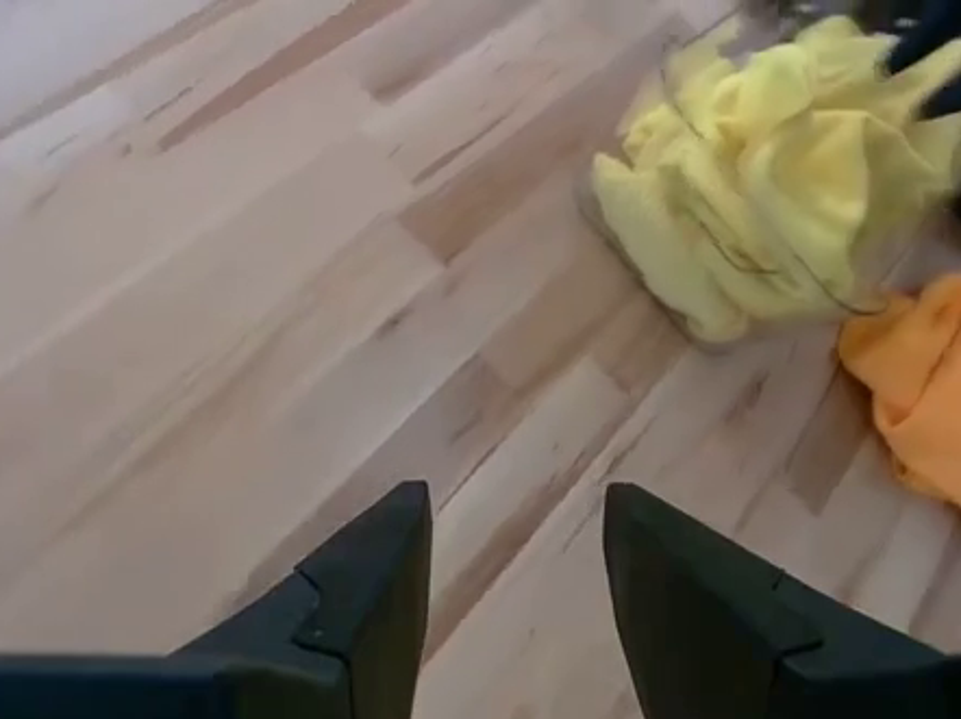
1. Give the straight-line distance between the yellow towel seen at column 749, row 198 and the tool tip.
32.0 cm away.
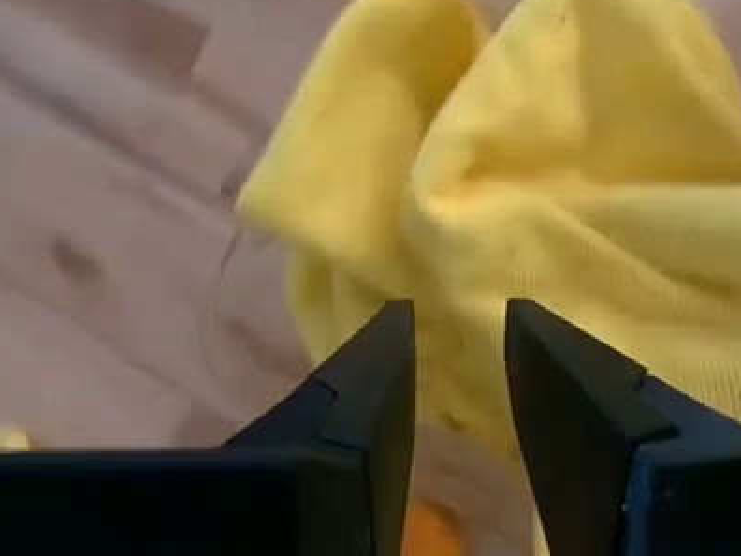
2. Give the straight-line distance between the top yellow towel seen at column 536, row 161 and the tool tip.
9.7 cm away.
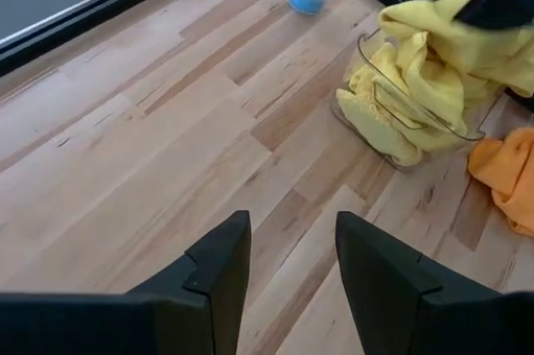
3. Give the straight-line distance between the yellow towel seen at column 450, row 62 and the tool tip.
35.9 cm away.
